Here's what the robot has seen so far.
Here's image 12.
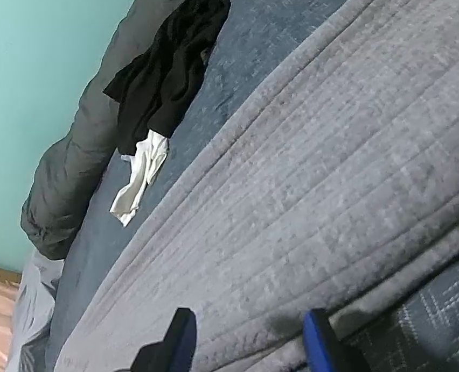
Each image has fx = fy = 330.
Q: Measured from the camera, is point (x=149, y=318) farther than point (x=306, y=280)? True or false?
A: true
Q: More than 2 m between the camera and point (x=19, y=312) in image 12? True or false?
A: false
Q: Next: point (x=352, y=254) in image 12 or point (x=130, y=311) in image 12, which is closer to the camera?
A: point (x=352, y=254) in image 12
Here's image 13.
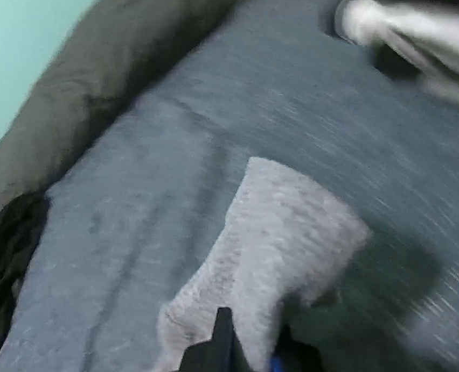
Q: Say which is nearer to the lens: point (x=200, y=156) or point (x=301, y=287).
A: point (x=301, y=287)
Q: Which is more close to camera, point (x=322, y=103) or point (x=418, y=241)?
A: point (x=418, y=241)
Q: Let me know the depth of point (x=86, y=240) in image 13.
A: 0.445 m
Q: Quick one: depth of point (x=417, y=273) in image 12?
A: 0.105 m
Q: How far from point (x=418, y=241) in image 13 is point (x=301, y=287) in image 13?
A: 0.104 m
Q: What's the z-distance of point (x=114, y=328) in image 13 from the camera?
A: 0.284 m
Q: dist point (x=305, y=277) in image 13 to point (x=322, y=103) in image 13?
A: 0.251 m
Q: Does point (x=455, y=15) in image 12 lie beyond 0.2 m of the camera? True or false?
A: false
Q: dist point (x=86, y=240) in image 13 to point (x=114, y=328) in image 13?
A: 0.197 m
